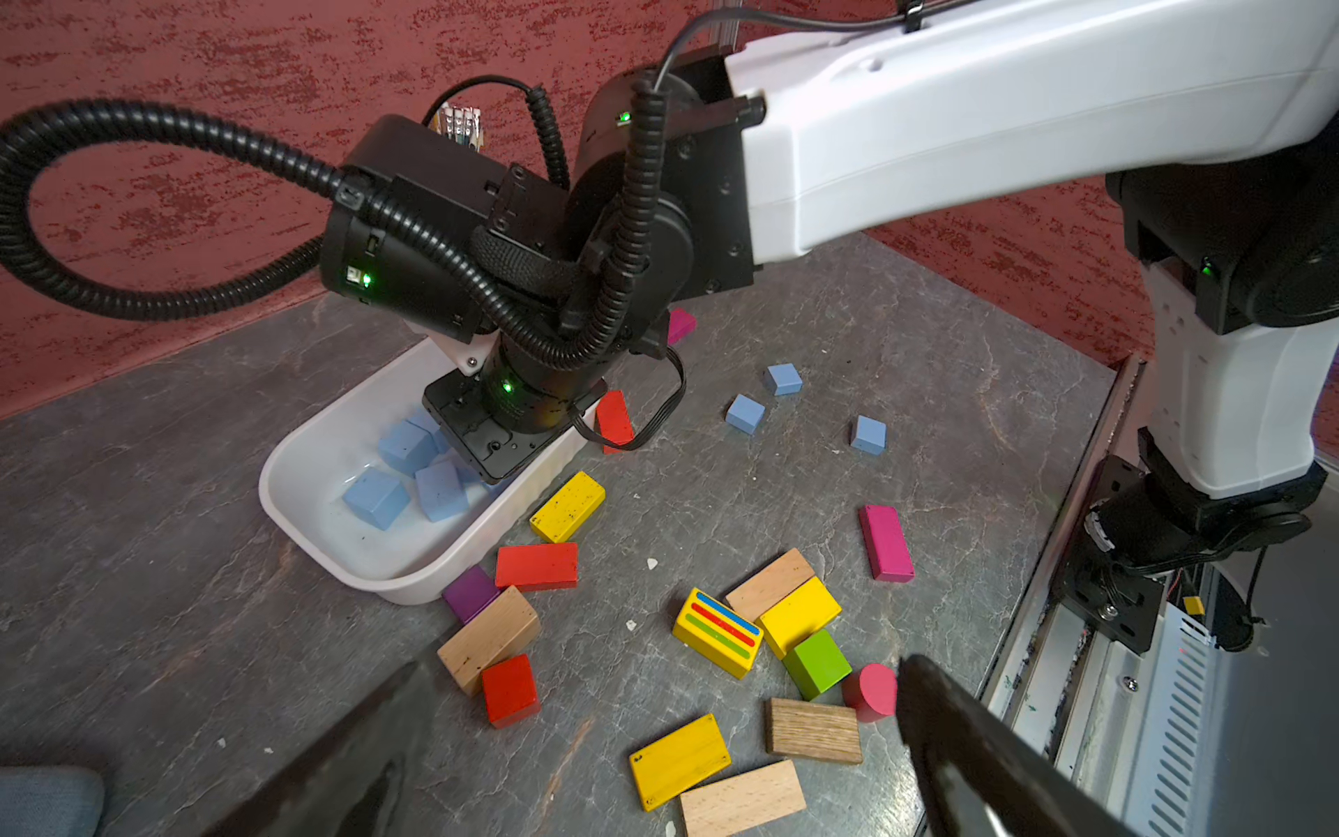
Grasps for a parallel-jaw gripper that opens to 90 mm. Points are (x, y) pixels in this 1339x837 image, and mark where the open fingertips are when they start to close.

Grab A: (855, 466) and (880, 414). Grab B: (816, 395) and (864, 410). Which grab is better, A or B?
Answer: A

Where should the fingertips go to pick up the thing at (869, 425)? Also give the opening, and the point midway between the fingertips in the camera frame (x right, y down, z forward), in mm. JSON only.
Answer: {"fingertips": [[840, 430], [891, 446]], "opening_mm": 52, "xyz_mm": [206, 24, 481]}

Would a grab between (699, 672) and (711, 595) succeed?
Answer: Yes

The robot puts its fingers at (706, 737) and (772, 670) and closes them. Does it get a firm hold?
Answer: No

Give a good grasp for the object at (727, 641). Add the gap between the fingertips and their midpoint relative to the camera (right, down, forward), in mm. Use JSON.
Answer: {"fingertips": [[686, 670], [748, 612]], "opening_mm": 63, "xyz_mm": [40, 156, 346]}

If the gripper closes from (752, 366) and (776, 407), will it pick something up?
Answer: No

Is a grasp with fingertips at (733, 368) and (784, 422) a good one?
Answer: No

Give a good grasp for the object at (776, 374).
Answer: [[768, 363], [792, 402]]

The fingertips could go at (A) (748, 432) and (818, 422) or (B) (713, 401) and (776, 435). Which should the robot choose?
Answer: B

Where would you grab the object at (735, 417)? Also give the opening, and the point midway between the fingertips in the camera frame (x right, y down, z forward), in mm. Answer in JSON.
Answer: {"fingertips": [[720, 406], [767, 430]], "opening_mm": 52, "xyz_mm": [81, 4, 482]}

